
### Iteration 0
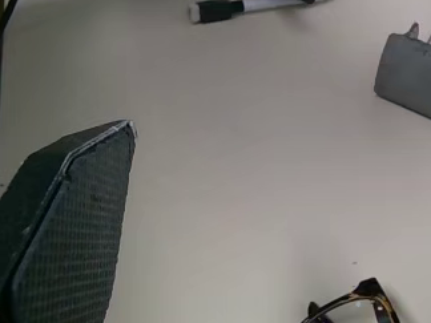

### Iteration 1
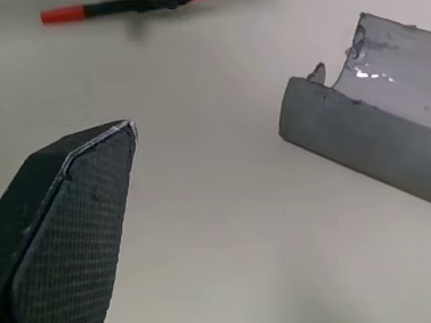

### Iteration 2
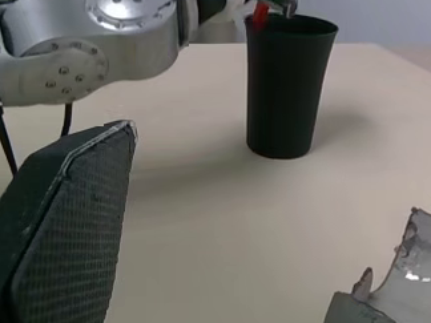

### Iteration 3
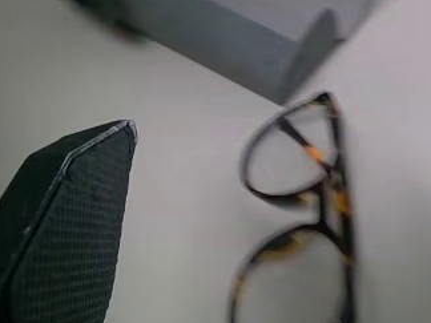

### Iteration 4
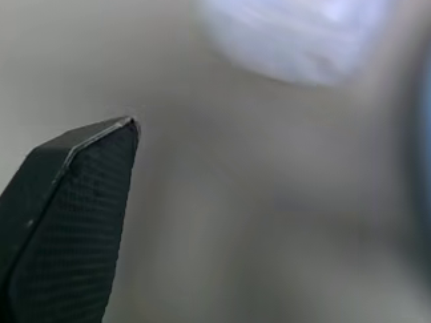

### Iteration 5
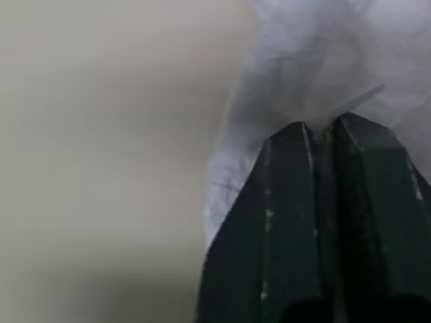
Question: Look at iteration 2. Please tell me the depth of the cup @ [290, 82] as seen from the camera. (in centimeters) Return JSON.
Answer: {"result_cm": 41.5}

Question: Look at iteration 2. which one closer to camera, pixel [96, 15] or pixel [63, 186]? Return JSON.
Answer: {"result": "pixel [63, 186]"}

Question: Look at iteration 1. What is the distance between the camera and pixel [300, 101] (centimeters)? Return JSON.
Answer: {"result_cm": 27.0}

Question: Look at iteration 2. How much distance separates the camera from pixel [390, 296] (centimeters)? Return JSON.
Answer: {"result_cm": 31.1}

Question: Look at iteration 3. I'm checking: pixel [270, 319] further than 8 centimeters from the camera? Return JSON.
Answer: {"result": true}

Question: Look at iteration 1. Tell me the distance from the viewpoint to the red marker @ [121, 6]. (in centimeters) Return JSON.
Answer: {"result_cm": 41.1}

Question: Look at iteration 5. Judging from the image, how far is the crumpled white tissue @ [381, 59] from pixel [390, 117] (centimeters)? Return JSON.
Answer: {"result_cm": 1.2}

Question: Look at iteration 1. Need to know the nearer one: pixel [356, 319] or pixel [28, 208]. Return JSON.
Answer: {"result": "pixel [28, 208]"}

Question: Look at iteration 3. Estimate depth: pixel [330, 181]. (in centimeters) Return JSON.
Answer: {"result_cm": 21.6}

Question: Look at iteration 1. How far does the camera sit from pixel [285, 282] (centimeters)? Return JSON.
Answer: {"result_cm": 22.3}

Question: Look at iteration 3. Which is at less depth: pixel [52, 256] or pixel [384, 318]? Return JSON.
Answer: {"result": "pixel [52, 256]"}

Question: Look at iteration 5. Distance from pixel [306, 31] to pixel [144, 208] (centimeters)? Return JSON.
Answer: {"result_cm": 4.7}

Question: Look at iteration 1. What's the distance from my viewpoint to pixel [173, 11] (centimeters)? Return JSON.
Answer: {"result_cm": 41.4}

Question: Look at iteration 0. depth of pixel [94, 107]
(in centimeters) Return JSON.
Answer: {"result_cm": 29.6}

